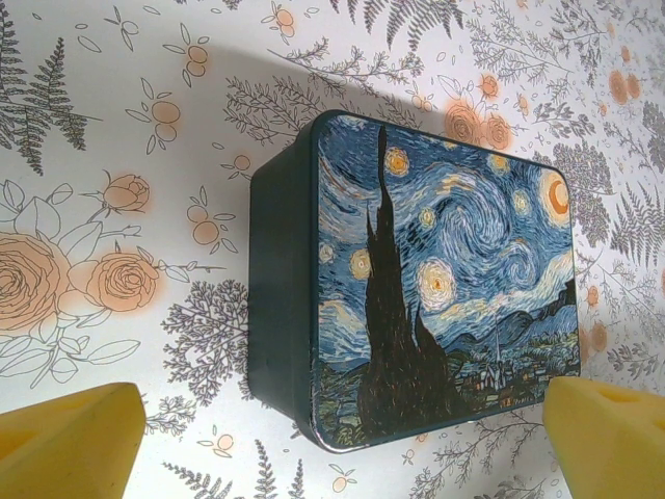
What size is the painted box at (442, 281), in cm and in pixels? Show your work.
True size ≈ 18.1 cm
Edge pixels: (249, 281), (573, 281)
Size in pixels = 573 - 249 = 324 px
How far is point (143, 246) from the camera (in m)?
0.184
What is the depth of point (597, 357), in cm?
37.7
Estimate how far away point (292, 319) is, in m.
0.155
